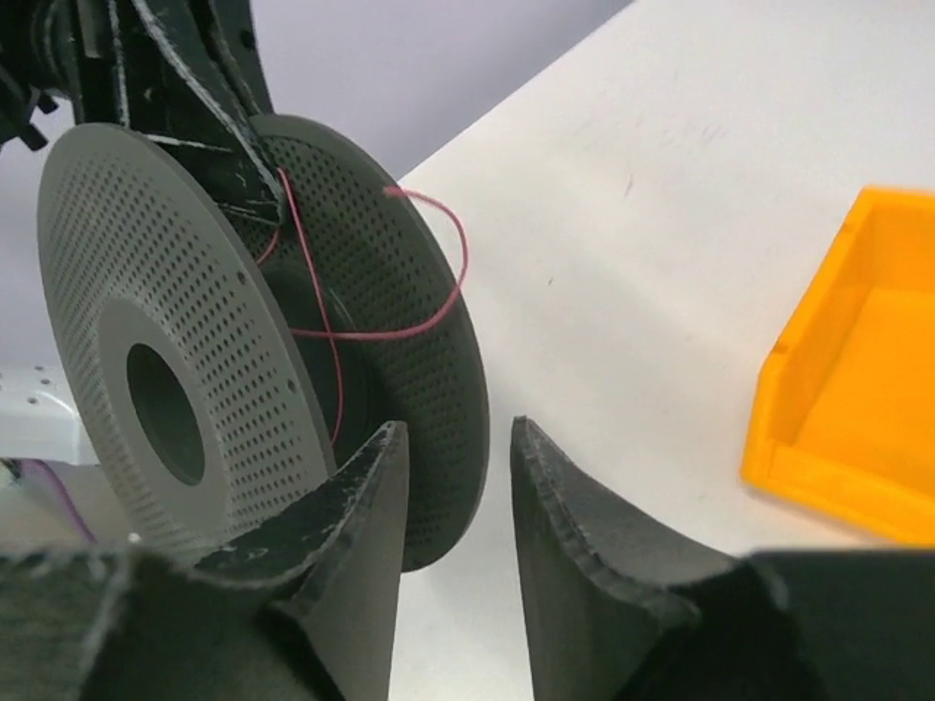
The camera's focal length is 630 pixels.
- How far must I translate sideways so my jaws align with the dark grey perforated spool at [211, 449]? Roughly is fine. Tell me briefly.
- About 82 mm to the left, I think.
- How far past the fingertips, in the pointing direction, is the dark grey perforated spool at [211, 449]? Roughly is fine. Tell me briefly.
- 27 mm more.
